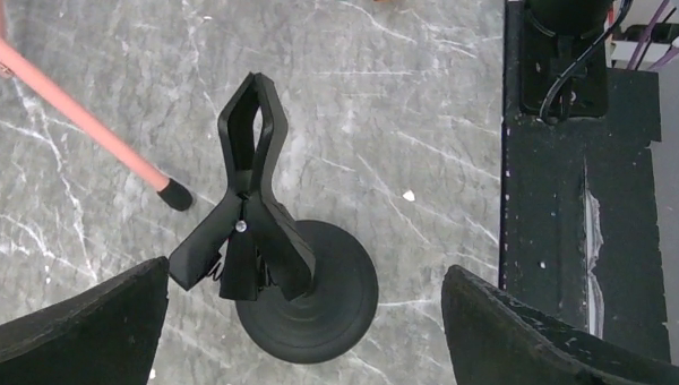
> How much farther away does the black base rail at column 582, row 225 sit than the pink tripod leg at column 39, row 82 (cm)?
6.1 centimetres.
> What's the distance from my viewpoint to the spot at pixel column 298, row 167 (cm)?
41.7 centimetres.
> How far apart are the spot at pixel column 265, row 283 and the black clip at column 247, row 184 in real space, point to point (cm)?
3.7 centimetres.
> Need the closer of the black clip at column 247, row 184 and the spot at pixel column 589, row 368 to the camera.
The spot at pixel column 589, row 368.
